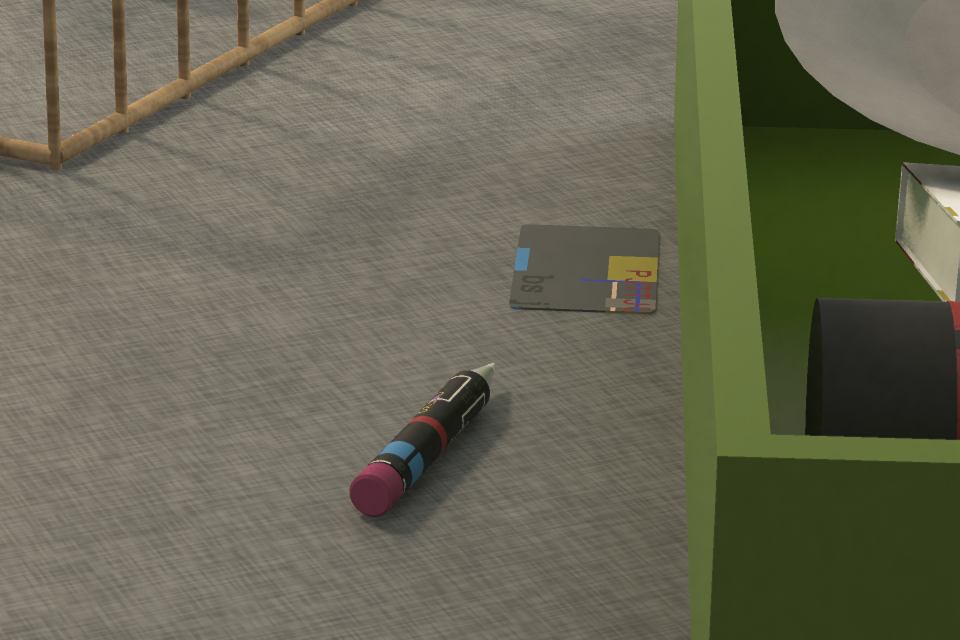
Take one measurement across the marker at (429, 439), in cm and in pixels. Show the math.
Real size ~ 1.4 cm
Edges: (410, 421), (442, 451)
Size in the image = sqrt((442 - 410)**2 + (451 - 421)**2) = 44 px
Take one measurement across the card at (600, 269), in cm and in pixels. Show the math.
Real size ~ 5.3 cm
Edges: (515, 266), (656, 271)
Size in the image = sqrt((656 - 515)**2 + (271 - 266)**2) = 141 px
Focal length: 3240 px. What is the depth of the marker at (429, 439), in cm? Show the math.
Depth = focal length * real size / size in the image = 3240 * 1.4 / 44 = 103.1 cm
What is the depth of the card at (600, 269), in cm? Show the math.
Depth = focal length * real size / size in the image = 3240 * 5.3 / 141 = 121.8 cm
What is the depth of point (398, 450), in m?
1.044
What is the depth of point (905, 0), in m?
1.184
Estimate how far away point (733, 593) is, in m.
0.807
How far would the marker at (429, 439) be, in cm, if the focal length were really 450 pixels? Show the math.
Depth = focal length * real size / size in the image = 450 * 1.4 / 44 = 14.3 cm
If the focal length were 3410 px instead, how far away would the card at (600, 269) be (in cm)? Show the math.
Depth = focal length * real size / size in the image = 3410 * 5.3 / 141 = 128.2 cm
